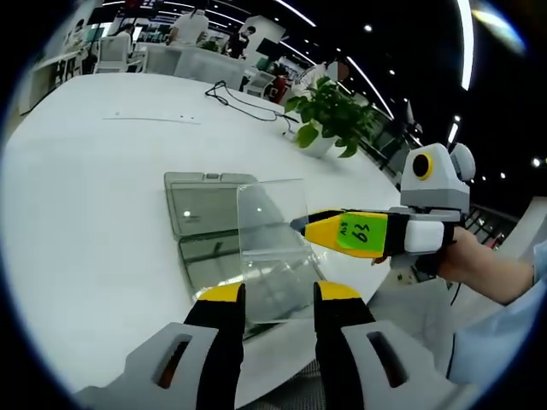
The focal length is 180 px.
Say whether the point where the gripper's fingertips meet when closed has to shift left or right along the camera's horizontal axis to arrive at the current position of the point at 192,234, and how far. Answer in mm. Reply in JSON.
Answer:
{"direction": "left", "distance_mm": 95}

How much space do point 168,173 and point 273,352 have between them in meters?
0.272

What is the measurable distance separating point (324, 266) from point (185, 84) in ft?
2.973

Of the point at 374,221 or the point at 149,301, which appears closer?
the point at 374,221

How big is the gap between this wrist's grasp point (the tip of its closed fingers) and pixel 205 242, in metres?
0.115

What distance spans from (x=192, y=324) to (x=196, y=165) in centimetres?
30.7

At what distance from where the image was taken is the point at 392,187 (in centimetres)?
135.4

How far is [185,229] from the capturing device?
0.608 ft

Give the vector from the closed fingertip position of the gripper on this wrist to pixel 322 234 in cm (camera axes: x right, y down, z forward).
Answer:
(2.3, -4.0, -1.1)

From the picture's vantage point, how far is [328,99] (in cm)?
55.3

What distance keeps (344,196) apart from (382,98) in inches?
205.30

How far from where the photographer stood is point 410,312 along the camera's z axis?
8.14 inches

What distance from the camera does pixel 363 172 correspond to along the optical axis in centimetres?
100.8

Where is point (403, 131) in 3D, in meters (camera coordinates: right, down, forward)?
(1.451, -0.833, 1.585)

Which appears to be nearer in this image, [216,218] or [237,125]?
[216,218]

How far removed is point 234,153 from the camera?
16.09 inches

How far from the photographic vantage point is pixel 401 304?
0.787 feet

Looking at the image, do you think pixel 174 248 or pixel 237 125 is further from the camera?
pixel 237 125

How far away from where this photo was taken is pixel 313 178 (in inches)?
20.80

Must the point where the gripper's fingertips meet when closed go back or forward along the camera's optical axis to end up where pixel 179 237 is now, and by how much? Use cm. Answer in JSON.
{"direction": "forward", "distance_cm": 5.0}

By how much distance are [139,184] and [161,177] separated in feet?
0.141

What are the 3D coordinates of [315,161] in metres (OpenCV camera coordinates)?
(0.142, -0.159, 0.655)

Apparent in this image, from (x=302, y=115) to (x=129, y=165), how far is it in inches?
21.60

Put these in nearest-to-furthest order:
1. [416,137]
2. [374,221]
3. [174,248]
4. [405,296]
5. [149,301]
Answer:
[374,221], [149,301], [174,248], [405,296], [416,137]

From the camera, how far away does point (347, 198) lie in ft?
1.863

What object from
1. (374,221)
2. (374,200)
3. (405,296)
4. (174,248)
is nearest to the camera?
(374,221)

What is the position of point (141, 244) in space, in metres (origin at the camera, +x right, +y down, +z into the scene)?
(-0.164, 0.049, 0.168)
